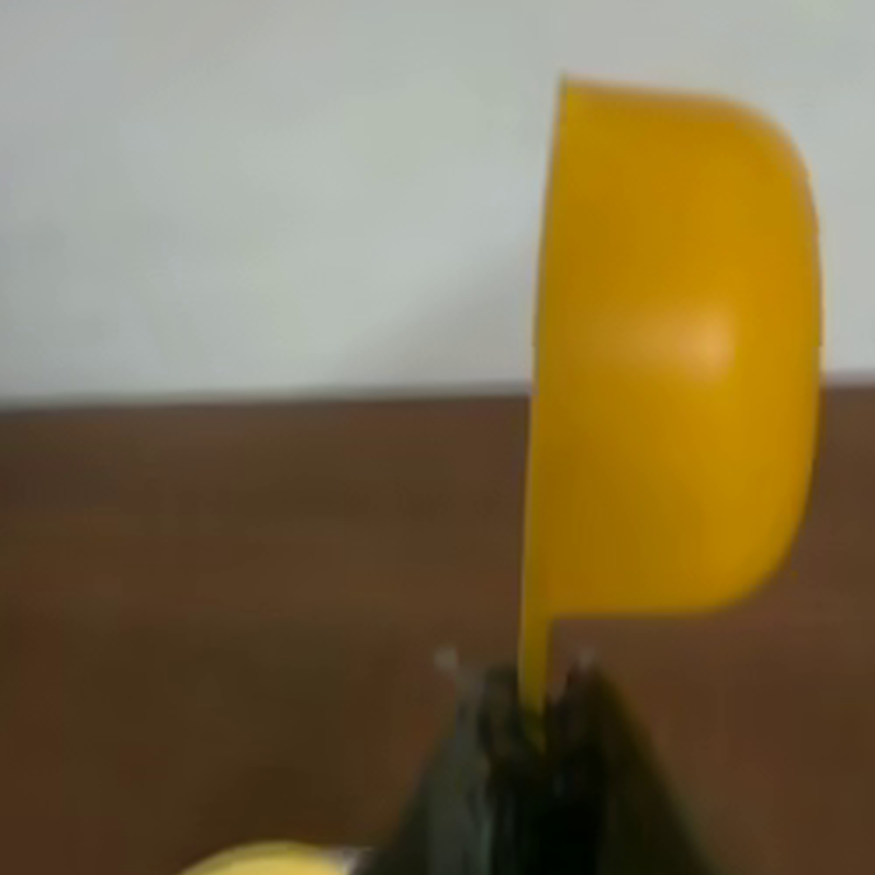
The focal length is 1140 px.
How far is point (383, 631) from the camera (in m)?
0.54
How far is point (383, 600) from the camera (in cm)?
55.0
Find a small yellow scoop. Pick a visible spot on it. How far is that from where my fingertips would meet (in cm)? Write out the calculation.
Where the fingertips would meet: at (555, 719), depth: about 9.5 cm
Small yellow scoop: at (680, 316), depth: about 10.1 cm
Ahead = object depth - fingertip depth = 10.1 - 9.5 = 0.6 cm
Right of the fingertips: about 1.1 cm
Down from the fingertips: about -3.4 cm
Distance = sqrt(ahead^2 + right^2 + down^2) = sqrt(0.6^2 + 1.1^2 + (-3.4)^2) = 3.6 cm
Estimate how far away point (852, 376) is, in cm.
56.9
